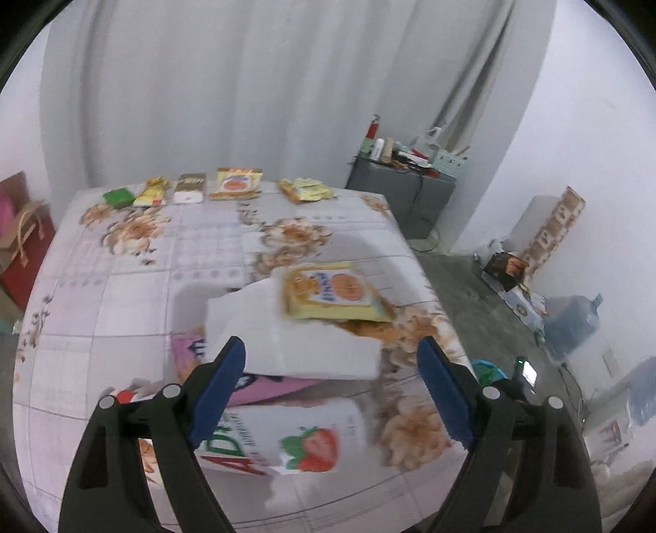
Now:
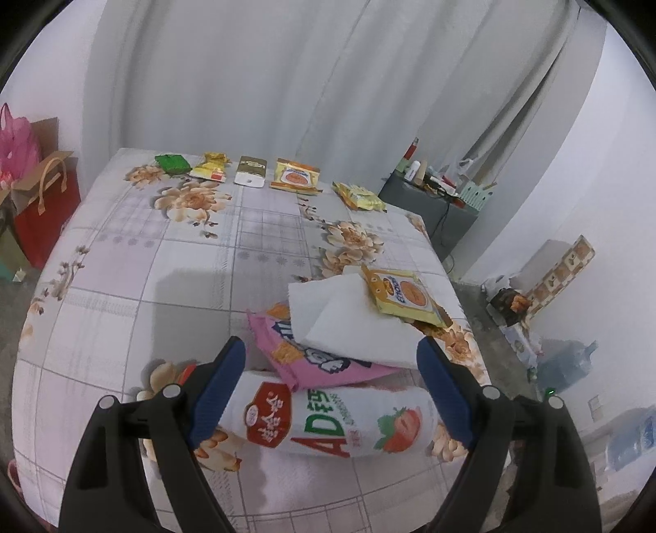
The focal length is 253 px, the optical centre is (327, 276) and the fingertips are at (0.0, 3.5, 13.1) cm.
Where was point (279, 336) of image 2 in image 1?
[192, 356]
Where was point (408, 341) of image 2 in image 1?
[330, 347]
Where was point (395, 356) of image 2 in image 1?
[311, 366]
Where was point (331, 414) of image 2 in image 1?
[230, 435]
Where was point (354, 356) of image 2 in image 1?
[259, 371]
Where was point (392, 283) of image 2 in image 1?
[320, 280]
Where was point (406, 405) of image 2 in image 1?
[318, 424]
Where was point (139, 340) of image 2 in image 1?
[94, 372]
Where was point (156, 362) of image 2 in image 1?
[107, 390]
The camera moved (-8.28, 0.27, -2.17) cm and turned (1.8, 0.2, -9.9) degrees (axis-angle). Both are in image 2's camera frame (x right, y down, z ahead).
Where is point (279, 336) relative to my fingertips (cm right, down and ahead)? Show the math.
Same point in image 1: (192, 356)
Lens distortion: too large to triangulate
Depth ≈ 19.9 cm
Right of the camera ≈ -3.9 cm
Down from the camera ≈ 4.9 cm
Offset = (right, down, depth) − fingertips = (-3.9, 4.9, 19.9) − (0.0, 3.5, 13.1) = (-3.9, 1.4, 6.8) cm
Between the fingers? no
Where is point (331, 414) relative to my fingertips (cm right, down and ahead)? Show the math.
Same point in image 1: (230, 435)
Lens distortion: too large to triangulate
Depth ≈ 15.0 cm
Right of the camera ≈ 0.3 cm
Down from the camera ≈ 9.2 cm
Offset = (right, down, depth) − fingertips = (0.3, 9.2, 15.0) − (0.0, 3.5, 13.1) = (0.3, 5.7, 1.9) cm
Between the fingers? no
